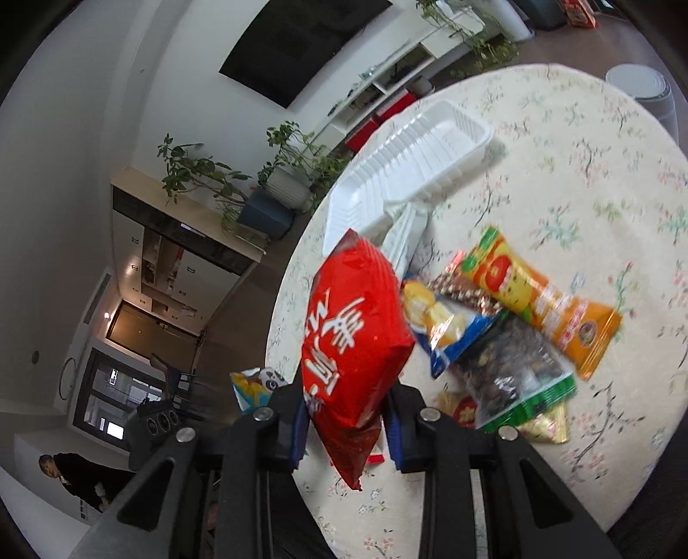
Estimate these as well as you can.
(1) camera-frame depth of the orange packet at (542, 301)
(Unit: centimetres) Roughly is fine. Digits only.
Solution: 11
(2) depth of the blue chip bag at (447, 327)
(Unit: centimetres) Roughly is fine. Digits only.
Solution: 15
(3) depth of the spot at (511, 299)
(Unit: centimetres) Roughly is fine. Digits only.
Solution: 12
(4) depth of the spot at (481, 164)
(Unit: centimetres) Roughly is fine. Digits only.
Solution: 21
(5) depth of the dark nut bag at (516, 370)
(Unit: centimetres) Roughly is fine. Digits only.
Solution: 12
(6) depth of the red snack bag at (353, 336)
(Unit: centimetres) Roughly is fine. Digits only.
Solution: 7
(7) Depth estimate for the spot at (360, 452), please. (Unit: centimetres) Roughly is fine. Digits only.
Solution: 9
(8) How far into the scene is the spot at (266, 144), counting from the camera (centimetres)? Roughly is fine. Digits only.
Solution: 210
